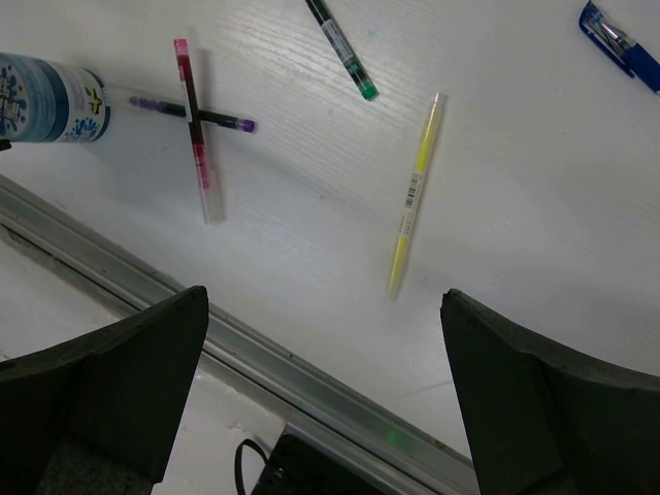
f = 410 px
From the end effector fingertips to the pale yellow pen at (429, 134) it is 17.1 centimeters.
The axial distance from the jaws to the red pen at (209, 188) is 17.1 centimeters.
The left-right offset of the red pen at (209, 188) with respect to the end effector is 10.3 centimeters to the left.
